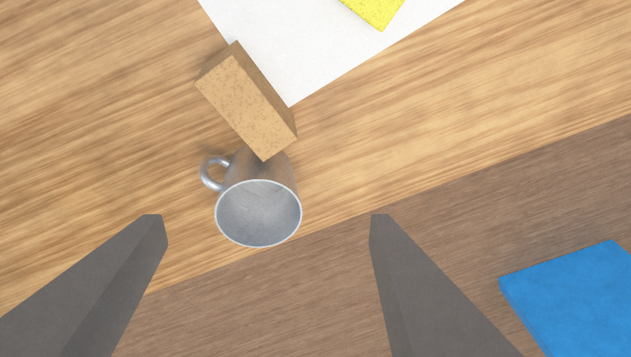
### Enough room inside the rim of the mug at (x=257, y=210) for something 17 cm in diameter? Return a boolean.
false

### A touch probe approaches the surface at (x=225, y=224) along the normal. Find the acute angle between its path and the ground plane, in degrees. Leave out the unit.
3

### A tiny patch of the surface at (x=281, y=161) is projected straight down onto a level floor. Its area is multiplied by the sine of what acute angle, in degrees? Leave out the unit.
4

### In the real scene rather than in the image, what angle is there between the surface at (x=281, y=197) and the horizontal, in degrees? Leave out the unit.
86

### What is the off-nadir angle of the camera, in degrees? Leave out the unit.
33

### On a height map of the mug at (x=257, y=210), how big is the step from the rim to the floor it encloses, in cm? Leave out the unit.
9

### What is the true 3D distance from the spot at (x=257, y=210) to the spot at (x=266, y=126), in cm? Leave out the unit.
14

